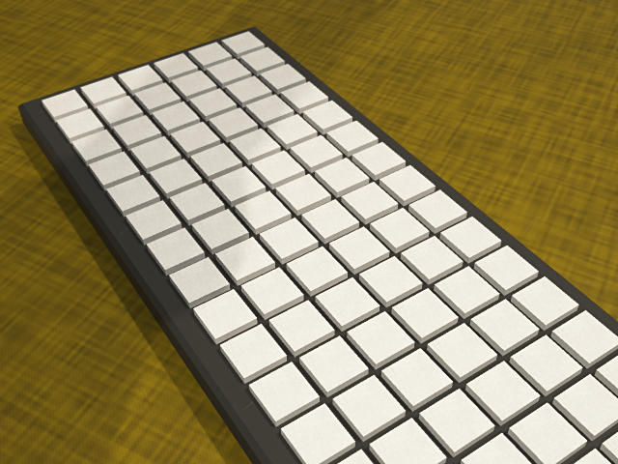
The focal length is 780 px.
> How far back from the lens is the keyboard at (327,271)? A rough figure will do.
280 mm
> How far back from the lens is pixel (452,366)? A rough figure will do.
249 mm
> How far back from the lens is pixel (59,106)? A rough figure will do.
356 mm
